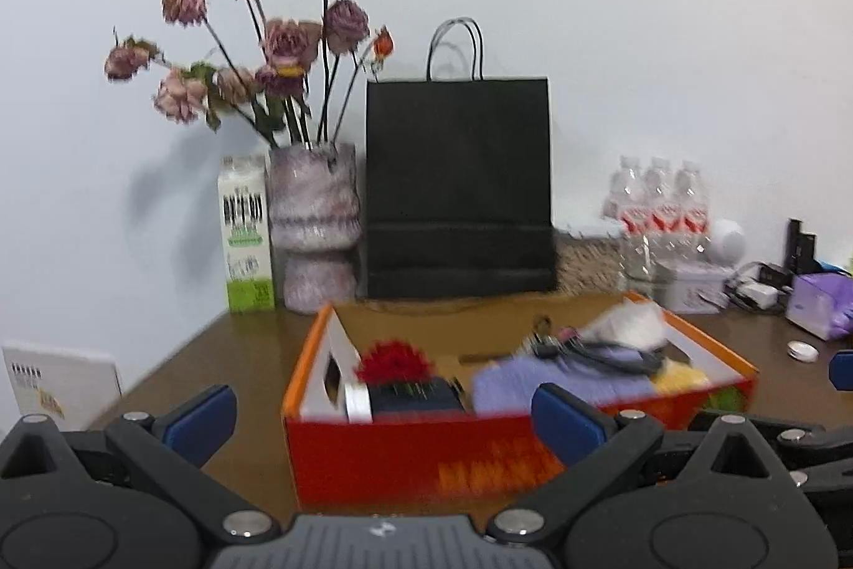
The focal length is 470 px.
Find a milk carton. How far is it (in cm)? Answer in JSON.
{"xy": [241, 177], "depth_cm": 65.8}
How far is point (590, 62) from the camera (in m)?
0.65
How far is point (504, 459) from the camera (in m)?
0.26
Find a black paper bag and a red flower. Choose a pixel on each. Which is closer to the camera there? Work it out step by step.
Black paper bag: pixel (459, 154), depth ≈ 60.8 cm
Red flower: pixel (390, 363), depth ≈ 33.6 cm
Depths: 33.6 < 60.8
Answer: red flower
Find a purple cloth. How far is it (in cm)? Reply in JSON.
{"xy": [504, 388], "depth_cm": 34.4}
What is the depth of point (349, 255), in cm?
67.4
